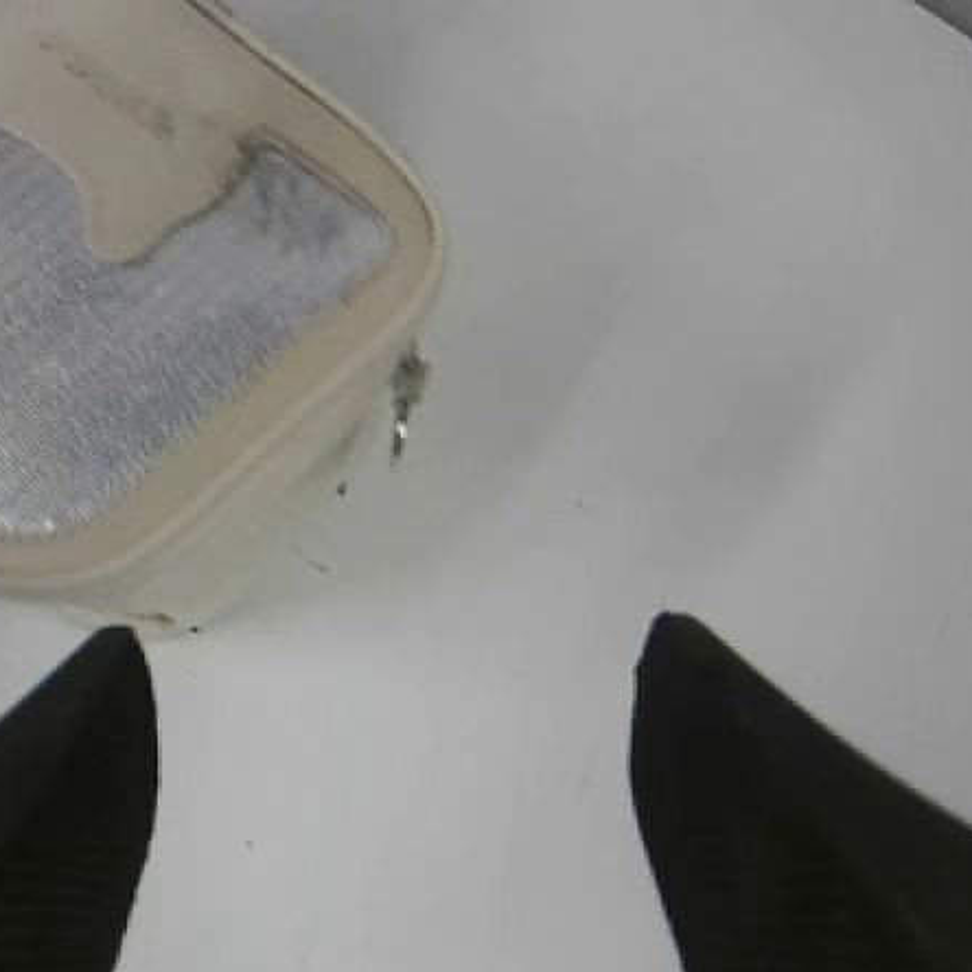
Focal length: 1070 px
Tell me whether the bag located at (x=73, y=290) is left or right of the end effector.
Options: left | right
left
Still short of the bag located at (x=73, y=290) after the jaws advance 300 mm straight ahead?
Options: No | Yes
No
